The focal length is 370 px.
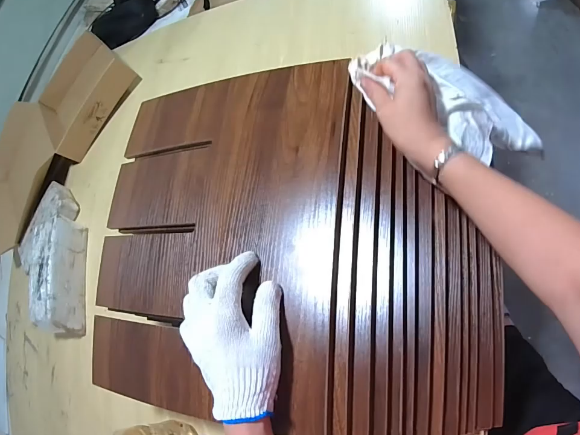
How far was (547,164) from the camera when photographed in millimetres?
1192

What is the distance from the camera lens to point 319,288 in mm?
342

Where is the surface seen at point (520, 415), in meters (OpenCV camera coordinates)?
(0.400, 0.360, 0.504)

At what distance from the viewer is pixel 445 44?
0.548m

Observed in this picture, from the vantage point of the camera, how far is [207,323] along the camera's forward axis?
31.7cm

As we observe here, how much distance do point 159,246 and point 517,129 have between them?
1.735 feet

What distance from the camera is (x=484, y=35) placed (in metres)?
1.477

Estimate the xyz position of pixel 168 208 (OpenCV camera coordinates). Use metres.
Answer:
(-0.152, -0.013, 0.446)

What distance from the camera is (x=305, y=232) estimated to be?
36.3 cm

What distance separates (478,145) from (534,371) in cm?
56.6

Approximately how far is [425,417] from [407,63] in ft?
1.266

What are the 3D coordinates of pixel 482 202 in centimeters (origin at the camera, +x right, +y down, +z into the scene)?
(17.6, -1.7, 30.9)

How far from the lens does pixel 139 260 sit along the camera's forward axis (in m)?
0.443

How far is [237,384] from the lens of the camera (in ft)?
0.947

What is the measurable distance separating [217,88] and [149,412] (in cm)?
52.9

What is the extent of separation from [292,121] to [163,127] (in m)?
0.202

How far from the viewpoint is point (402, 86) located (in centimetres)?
35.8

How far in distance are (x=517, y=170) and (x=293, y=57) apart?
1039 millimetres
